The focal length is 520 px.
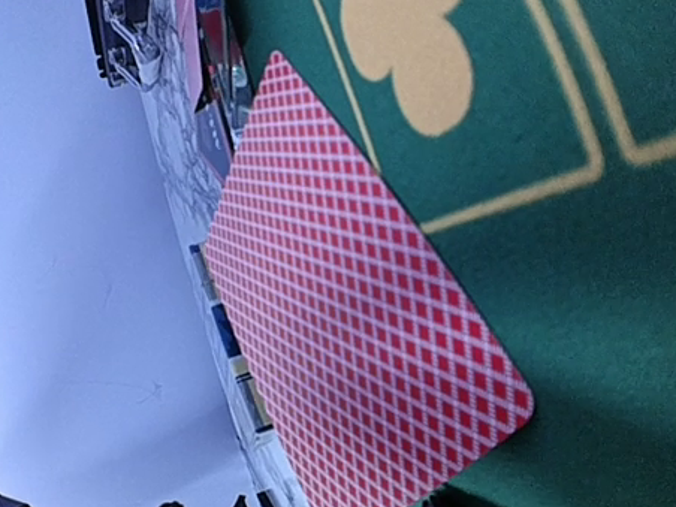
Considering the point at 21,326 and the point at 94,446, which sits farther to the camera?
the point at 94,446

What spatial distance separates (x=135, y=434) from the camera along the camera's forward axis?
1.960 feet

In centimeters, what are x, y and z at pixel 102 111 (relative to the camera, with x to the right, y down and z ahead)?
(-27.1, -16.7, 54.1)

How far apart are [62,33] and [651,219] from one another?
644mm

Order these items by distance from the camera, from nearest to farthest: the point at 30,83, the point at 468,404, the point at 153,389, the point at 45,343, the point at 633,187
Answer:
the point at 633,187, the point at 468,404, the point at 30,83, the point at 45,343, the point at 153,389

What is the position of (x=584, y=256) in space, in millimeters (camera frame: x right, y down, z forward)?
(24, 0, 46)

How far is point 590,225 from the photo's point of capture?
4.5 centimetres

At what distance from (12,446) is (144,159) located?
405mm

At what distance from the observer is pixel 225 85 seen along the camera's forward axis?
0.126m

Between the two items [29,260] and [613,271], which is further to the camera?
[29,260]

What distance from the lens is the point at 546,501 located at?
0.060 m

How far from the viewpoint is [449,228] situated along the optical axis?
67mm

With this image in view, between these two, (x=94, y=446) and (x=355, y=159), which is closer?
(x=355, y=159)

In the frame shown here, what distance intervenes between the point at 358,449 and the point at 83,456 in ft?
2.064

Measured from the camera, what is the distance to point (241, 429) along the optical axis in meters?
0.527

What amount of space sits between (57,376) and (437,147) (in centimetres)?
62.5

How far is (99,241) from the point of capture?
55.8 cm

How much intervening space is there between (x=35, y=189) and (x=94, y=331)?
0.605 ft

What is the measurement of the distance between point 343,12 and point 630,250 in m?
0.056

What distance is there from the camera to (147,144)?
0.564 meters

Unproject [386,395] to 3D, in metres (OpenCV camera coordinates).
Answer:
(0.008, 0.023, 0.082)

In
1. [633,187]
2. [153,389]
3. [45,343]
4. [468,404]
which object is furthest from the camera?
[153,389]

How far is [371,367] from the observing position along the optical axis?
0.084m
